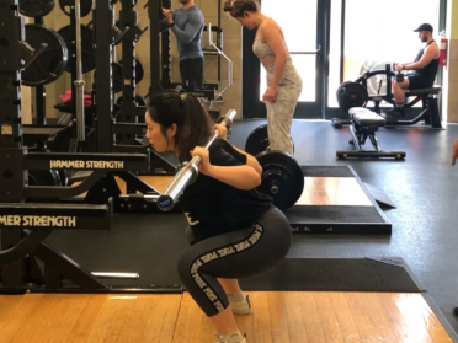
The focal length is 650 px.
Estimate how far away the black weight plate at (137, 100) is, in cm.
632.0
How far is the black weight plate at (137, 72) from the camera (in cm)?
753.3
